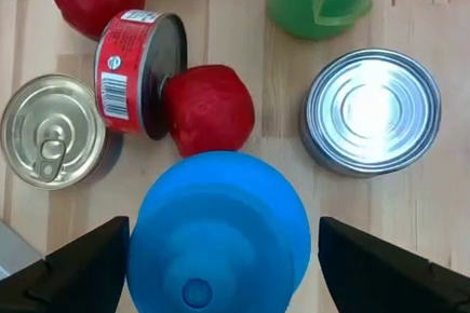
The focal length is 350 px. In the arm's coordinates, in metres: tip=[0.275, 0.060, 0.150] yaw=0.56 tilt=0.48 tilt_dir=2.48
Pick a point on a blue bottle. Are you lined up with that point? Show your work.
Blue bottle: pixel (216, 249)
Where the gripper would land: (224, 229)
Offset right in the image ≈ -0.001 m
Offset up in the image ≈ -0.003 m
Image right, in the arm's axes = (cos(yaw), sin(yaw)) = (cos(0.56), sin(0.56)) = (0.847, 0.531)
Image up, in the arm's axes = (-sin(yaw), cos(yaw)) = (-0.531, 0.847)
Move = offset right * image right + offset up * image up = -0.001 * (0.847, 0.531) + (-0.003) * (-0.531, 0.847) = (0.001, -0.003) m
New position = tip + move = (0.275, 0.060) + (0.001, -0.003) = (0.276, 0.057) m
Length of the move = sqrt(0.001^2 + (-0.003)^2) = 0.003 m
Lined up (within 0.02 m)? 0.003 < 0.02, so yes
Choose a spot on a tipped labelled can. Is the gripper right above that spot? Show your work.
Tipped labelled can: pixel (133, 71)
Where the gripper would land: (224, 229)
Offset right in the image ≈ -0.059 m
Offset up in the image ≈ 0.084 m
Image right, in the arm's axes = (cos(yaw), sin(yaw)) = (cos(0.56), sin(0.56)) = (0.847, 0.531)
Image up, in the arm's axes = (-sin(yaw), cos(yaw)) = (-0.531, 0.847)
Move = offset right * image right + offset up * image up = -0.059 * (0.847, 0.531) + 0.084 * (-0.531, 0.847) = (-0.095, 0.040) m
New position = tip + move = (0.275, 0.060) + (-0.095, 0.040) = (0.180, 0.100) m
Length of the move = sqrt((-0.095)^2 + 0.040^2) = 0.103 m
Lined up (within 0.02 m)? 0.103 >= 0.02, so no
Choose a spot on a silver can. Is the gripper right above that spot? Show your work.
Silver can: pixel (373, 111)
Where the gripper would land: (224, 229)
Offset right in the image ≈ 0.086 m
Offset up in the image ≈ 0.067 m
Image right, in the arm's axes = (cos(yaw), sin(yaw)) = (cos(0.56), sin(0.56)) = (0.847, 0.531)
Image up, in the arm's axes = (-sin(yaw), cos(yaw)) = (-0.531, 0.847)
Move = offset right * image right + offset up * image up = 0.086 * (0.847, 0.531) + 0.067 * (-0.531, 0.847) = (0.037, 0.102) m
New position = tip + move = (0.275, 0.060) + (0.037, 0.102) = (0.312, 0.162) m
Length of the move = sqrt(0.037^2 + 0.102^2) = 0.109 m
Lined up (within 0.02 m)? 0.109 >= 0.02, so no
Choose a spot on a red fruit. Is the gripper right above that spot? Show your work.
Red fruit: pixel (210, 107)
Where the gripper would land: (224, 229)
Offset right in the image ≈ -0.016 m
Offset up in the image ≈ 0.065 m
Image right, in the arm's axes = (cos(yaw), sin(yaw)) = (cos(0.56), sin(0.56)) = (0.847, 0.531)
Image up, in the arm's axes = (-sin(yaw), cos(yaw)) = (-0.531, 0.847)
Move = offset right * image right + offset up * image up = -0.016 * (0.847, 0.531) + 0.065 * (-0.531, 0.847) = (-0.048, 0.047) m
New position = tip + move = (0.275, 0.060) + (-0.048, 0.047) = (0.227, 0.107) m
Length of the move = sqrt((-0.048)^2 + 0.047^2) = 0.067 m
Lined up (within 0.02 m)? 0.067 >= 0.02, so no
